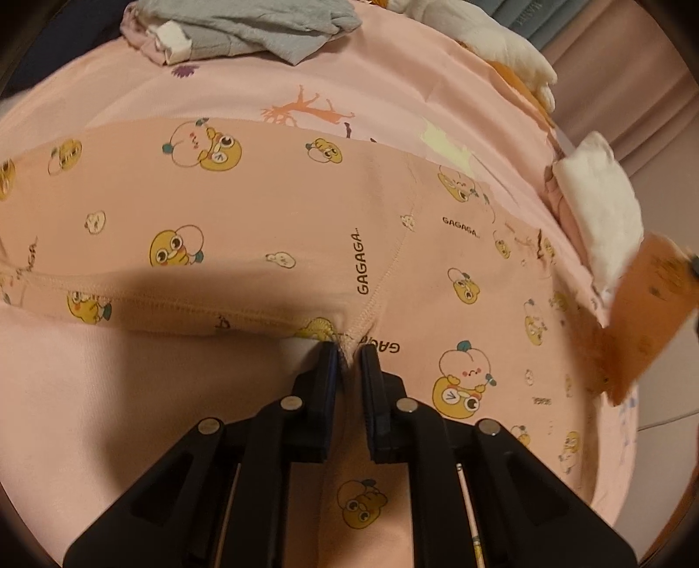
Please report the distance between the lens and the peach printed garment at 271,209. 12.0 centimetres.
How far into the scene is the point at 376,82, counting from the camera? 24.8 centimetres.
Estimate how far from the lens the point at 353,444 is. 9.5 centimetres.
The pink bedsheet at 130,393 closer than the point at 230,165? Yes.
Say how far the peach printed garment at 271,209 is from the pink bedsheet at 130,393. 10.2 centimetres.
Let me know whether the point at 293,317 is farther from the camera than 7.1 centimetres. Yes.
